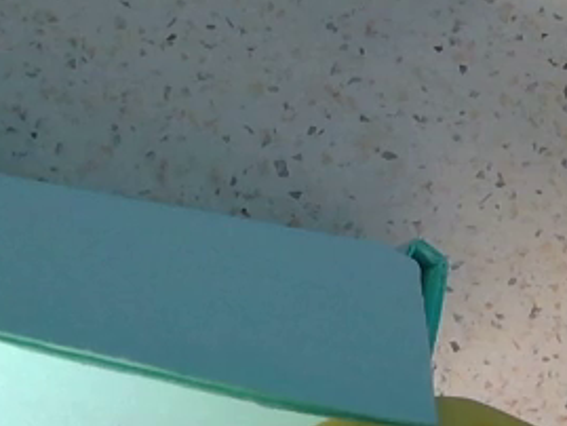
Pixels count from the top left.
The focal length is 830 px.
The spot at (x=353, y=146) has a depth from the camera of 9 inches.
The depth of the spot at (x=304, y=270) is 4 inches.
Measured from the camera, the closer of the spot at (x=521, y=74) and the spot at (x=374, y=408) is the spot at (x=374, y=408).
